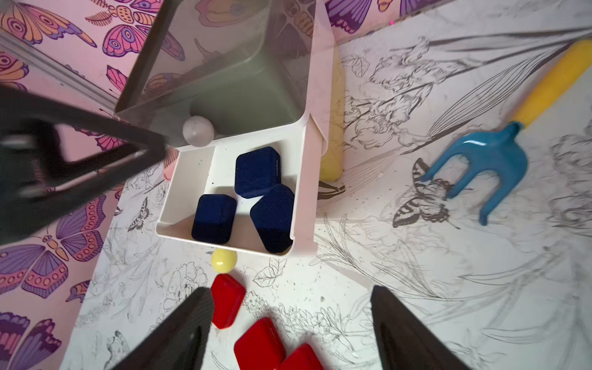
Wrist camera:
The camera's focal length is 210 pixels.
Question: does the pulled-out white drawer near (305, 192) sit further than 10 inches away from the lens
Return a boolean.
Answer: False

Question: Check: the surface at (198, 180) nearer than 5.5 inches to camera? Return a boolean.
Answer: False

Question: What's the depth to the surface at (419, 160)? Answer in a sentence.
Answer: Its depth is about 10.8 inches.

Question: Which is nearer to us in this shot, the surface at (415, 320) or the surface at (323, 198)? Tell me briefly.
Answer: Should be the surface at (415, 320).

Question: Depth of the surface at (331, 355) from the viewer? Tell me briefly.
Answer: Maybe 9.7 inches.

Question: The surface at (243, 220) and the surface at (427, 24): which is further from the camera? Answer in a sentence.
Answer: My answer is the surface at (427, 24).

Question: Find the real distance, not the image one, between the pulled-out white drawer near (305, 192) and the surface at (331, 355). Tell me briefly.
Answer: Approximately 7.5 inches.

